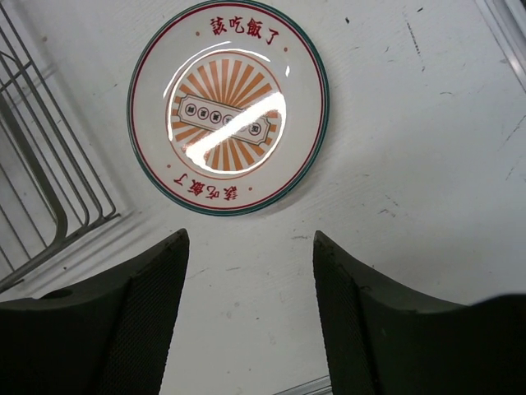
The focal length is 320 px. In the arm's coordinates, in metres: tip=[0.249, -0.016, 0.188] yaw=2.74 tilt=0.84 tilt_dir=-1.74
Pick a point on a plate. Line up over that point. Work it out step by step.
Plate: at (228, 94)
Spot straight below the gripper: (300, 206)
Offset right in the image: about -0.070 m
Offset up in the image: about 0.109 m
Image right, in the arm's axes = (cos(yaw), sin(yaw)) = (cos(2.74), sin(2.74)) = (-0.920, 0.391)
Image up, in the arm's axes = (-sin(yaw), cos(yaw)) = (-0.391, -0.920)
Move = offset right * image right + offset up * image up = -0.070 * (-0.920, 0.391) + 0.109 * (-0.391, -0.920) = (0.022, -0.128) m
Goal = tip + move = (0.249, -0.016) + (0.022, -0.128) = (0.271, -0.144) m
Length of the move = sqrt(0.022^2 + (-0.128)^2) = 0.130 m
Lined up already (within 0.02 m)? 0.130 >= 0.02, so no
